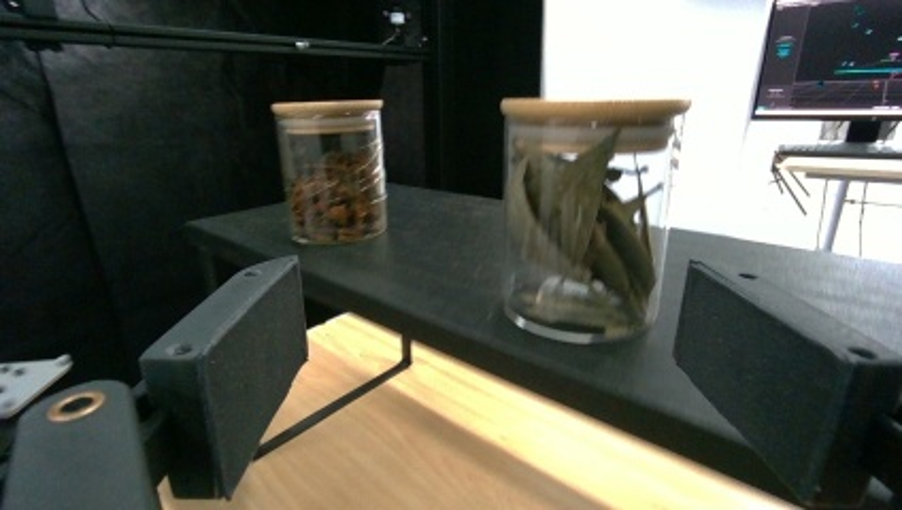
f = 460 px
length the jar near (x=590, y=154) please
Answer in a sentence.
The object referred to as the jar near (x=590, y=154) is roughly 3.3 inches long.
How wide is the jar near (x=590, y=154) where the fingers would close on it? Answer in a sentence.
A gripper closing on the jar near (x=590, y=154) needs an opening of about 2.3 inches.
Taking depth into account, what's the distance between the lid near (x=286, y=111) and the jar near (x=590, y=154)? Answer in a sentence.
Measured point to point, the lid near (x=286, y=111) and the jar near (x=590, y=154) are 7.6 inches apart.
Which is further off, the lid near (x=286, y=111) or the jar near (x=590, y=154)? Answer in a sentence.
Comparing the jar near (x=590, y=154) and the lid near (x=286, y=111), the more distant object is the lid.
